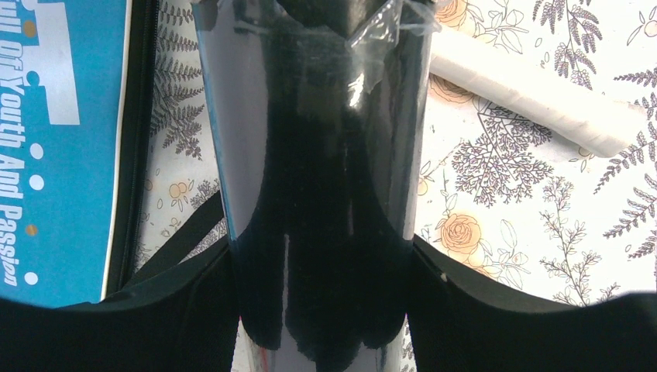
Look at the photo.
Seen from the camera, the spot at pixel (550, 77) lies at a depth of 181 millimetres.
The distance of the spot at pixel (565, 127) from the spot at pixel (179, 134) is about 256 millimetres.
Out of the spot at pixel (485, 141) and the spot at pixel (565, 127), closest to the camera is the spot at pixel (565, 127).
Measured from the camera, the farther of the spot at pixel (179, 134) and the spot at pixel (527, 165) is the spot at pixel (179, 134).
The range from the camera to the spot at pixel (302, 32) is 69 millimetres.
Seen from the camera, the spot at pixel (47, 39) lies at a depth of 233 millimetres.
